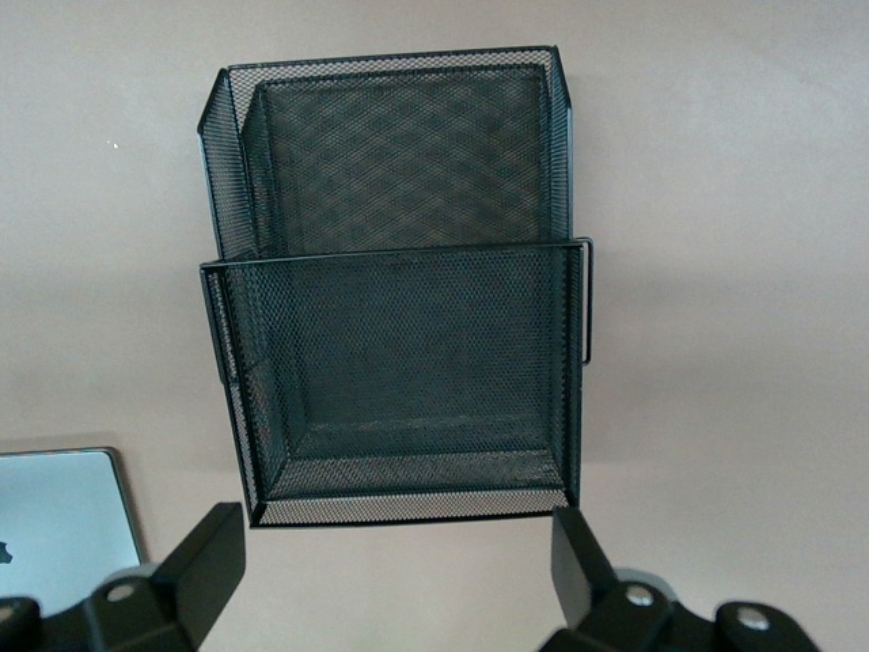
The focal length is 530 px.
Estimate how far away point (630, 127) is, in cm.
45.3
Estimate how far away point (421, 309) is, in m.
0.494
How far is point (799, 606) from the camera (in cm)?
58.7
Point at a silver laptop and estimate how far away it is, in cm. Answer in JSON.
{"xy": [68, 535], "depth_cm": 57.3}
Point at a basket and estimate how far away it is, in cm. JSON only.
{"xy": [402, 383], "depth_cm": 51.5}
